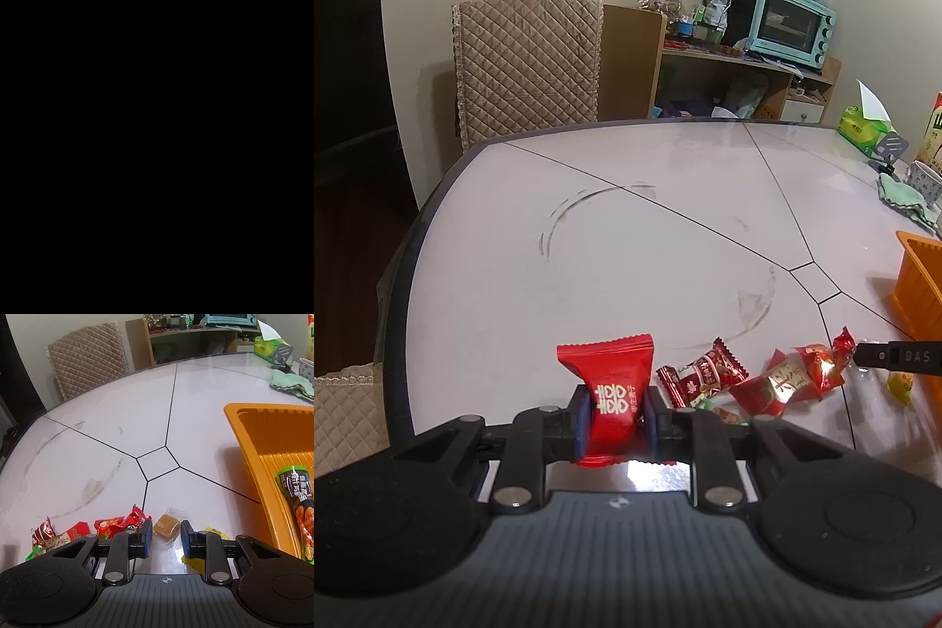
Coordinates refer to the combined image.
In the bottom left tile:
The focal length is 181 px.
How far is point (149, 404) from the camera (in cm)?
33.0
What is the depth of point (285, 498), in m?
0.176
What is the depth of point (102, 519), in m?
0.197
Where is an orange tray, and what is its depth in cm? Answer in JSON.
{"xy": [247, 440], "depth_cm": 14.9}
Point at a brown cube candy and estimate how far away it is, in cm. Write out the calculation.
Pixel: (166, 528)
Endpoints: (162, 536), (172, 516)
Size in pixels = √((172 − 162)² + (536 − 516)²) = 22 px
Actual size ≈ 2.1 cm
Distance from the camera = focal length × actual size / size in pixels = 181 × 2.1 / 22 = 17.3 cm
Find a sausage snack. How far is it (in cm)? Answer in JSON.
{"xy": [305, 507], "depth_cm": 14.2}
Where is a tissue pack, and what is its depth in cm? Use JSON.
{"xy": [266, 348], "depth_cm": 43.1}
